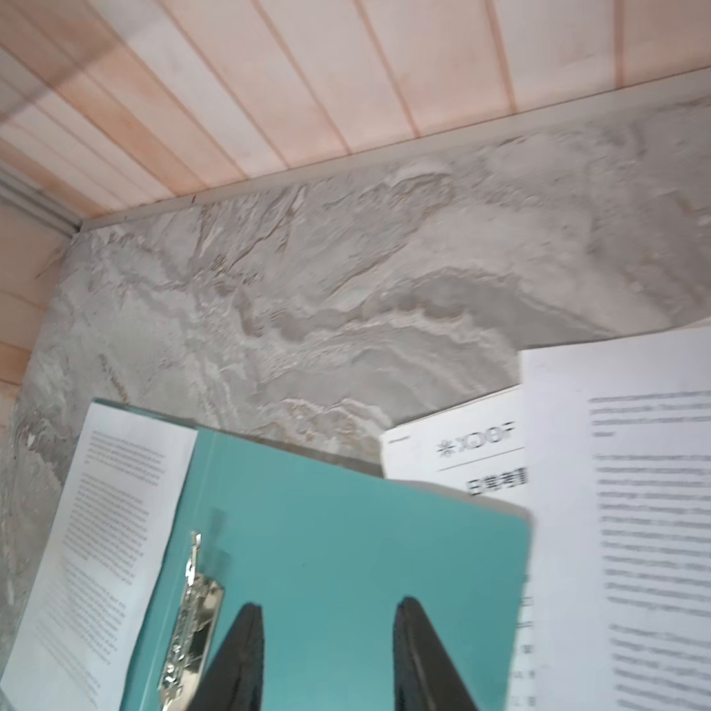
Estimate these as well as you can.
[INFO] the silver clip left/right of gripper: left
[INFO] the silver clip axial distance ahead of gripper (inches): 6.6
